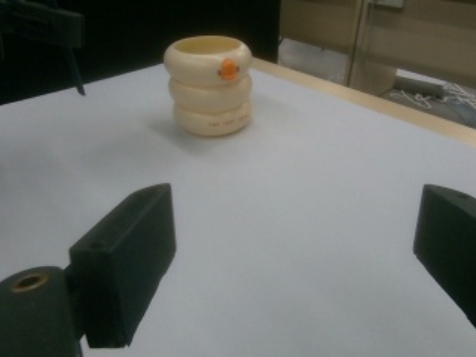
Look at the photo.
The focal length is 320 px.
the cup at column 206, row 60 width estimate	3.9 inches.
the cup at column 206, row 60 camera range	13.6 inches.
